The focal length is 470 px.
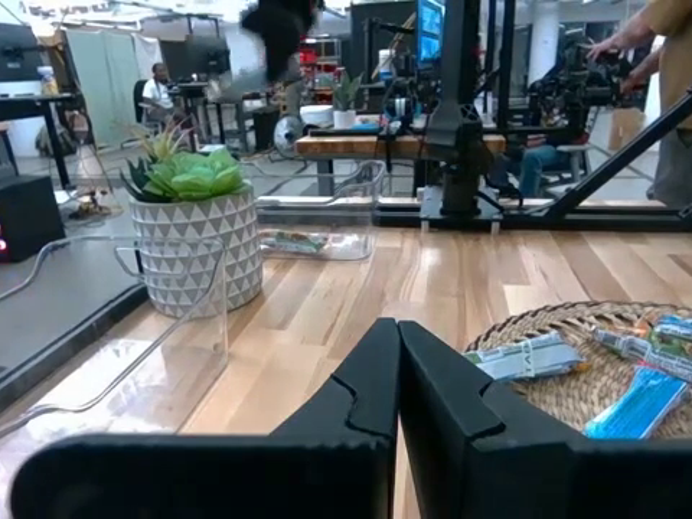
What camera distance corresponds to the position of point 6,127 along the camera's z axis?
359.3 centimetres

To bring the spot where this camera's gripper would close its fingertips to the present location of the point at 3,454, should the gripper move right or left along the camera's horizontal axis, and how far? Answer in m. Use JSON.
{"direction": "left", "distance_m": 0.254}

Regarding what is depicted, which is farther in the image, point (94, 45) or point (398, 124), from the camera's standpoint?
point (94, 45)

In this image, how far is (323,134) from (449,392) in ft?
6.60

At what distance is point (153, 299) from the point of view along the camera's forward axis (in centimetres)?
52.2

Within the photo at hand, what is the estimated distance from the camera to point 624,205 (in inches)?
29.63

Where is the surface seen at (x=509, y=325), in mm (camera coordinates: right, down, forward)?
(160, 64, 449)

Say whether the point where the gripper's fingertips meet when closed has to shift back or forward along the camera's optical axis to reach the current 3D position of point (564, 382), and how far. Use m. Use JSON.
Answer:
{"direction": "forward", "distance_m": 0.254}

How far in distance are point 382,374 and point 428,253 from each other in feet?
1.94

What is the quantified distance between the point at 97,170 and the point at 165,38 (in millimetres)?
1551

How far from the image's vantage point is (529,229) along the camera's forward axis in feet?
2.38

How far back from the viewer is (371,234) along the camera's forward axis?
709mm

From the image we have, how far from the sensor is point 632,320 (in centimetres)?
43.9

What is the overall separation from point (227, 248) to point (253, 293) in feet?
0.23

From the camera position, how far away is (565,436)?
0.06m

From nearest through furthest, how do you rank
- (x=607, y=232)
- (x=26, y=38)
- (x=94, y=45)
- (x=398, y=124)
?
(x=607, y=232)
(x=398, y=124)
(x=26, y=38)
(x=94, y=45)

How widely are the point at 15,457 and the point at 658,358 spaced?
48.1 centimetres

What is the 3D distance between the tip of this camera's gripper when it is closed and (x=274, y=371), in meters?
0.32

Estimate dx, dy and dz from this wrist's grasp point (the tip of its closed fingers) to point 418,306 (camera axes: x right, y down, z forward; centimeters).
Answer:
(6.6, 3.1, 40.0)

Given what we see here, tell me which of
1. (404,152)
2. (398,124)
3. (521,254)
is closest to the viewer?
(521,254)

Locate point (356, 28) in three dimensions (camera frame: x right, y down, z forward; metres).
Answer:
(0.082, -1.729, 3.488)

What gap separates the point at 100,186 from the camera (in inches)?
190.83

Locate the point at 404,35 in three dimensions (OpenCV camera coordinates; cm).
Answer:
(43.3, -165.7, 344.0)

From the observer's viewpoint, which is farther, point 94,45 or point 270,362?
point 94,45

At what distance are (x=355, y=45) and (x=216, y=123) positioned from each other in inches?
92.32

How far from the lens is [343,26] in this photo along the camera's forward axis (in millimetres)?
3599

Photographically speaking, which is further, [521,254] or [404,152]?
[404,152]
